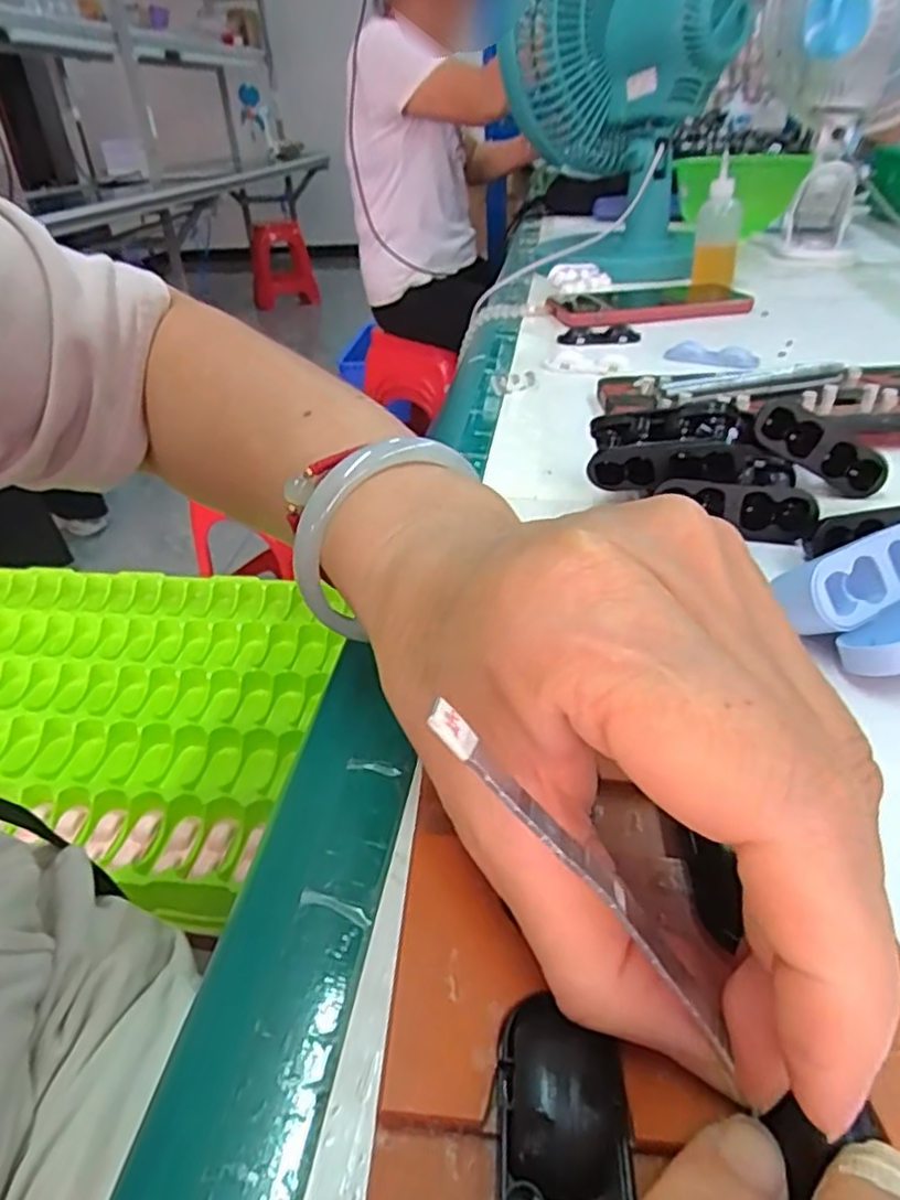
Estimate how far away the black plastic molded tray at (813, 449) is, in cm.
31.3
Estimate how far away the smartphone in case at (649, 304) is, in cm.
59.9
